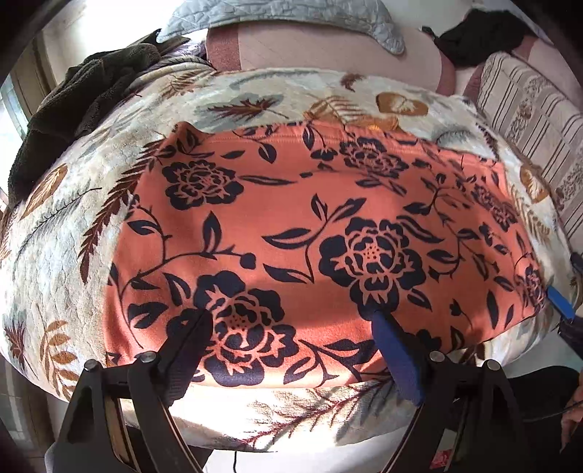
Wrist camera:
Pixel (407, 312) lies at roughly 12.3 centimeters from the camera.
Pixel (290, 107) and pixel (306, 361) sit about 34.4 centimeters from each other.
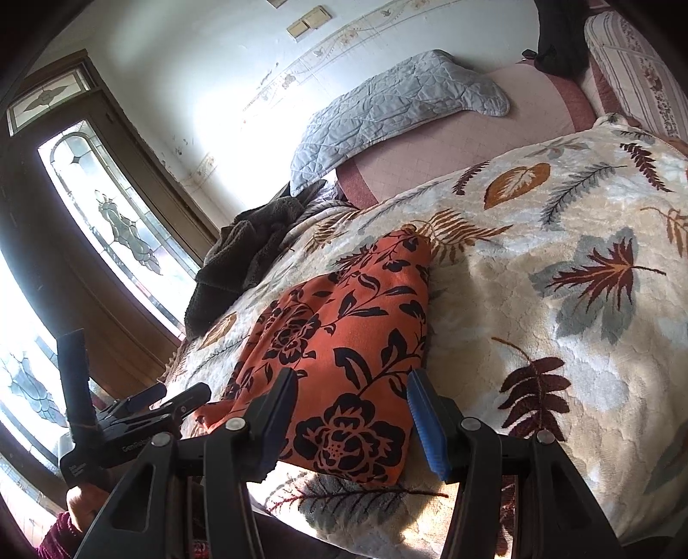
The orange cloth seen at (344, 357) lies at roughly 21.2 centimeters from the camera.
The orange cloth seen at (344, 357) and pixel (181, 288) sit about 122.4 centimeters from each other.
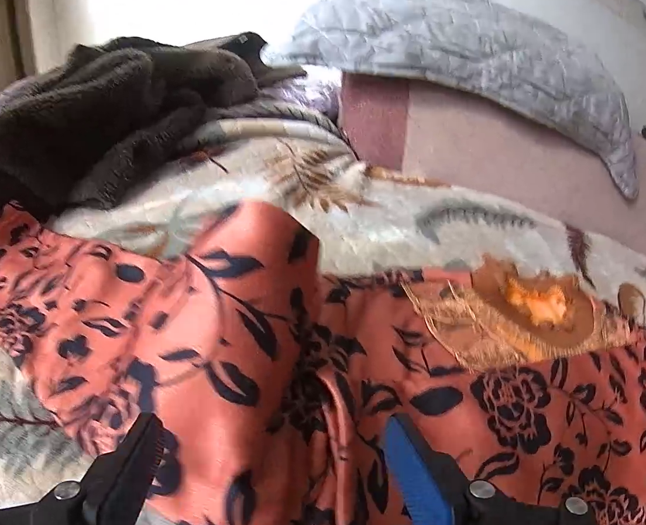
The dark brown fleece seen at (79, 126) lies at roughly 31.7 centimeters from the camera.
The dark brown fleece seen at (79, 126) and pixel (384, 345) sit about 38.6 centimeters from each other.
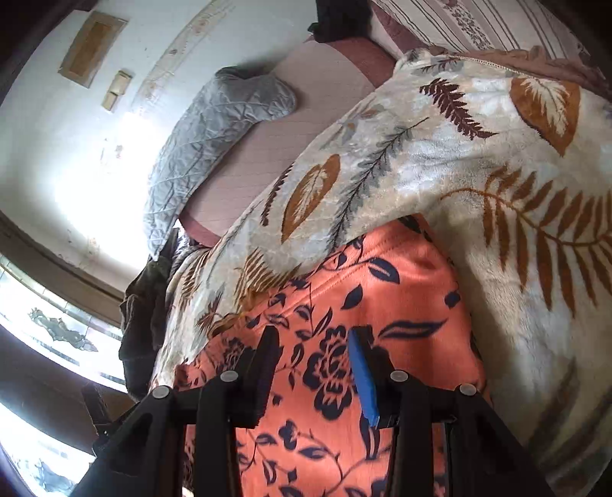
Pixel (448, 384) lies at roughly 10.6 centimeters from the camera.
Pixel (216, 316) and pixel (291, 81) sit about 56.9 centimeters from each other.
